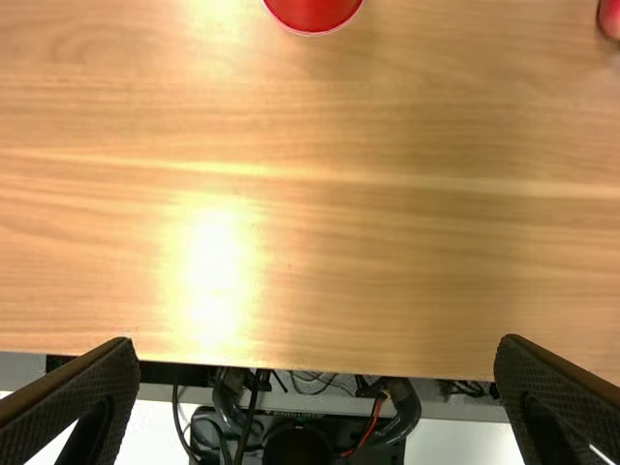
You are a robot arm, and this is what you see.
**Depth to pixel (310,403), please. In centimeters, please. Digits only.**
36.4

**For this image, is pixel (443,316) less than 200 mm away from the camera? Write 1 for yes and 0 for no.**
0

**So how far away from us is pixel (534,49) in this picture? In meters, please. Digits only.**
0.329

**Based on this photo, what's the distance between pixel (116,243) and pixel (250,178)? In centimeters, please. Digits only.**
13.2

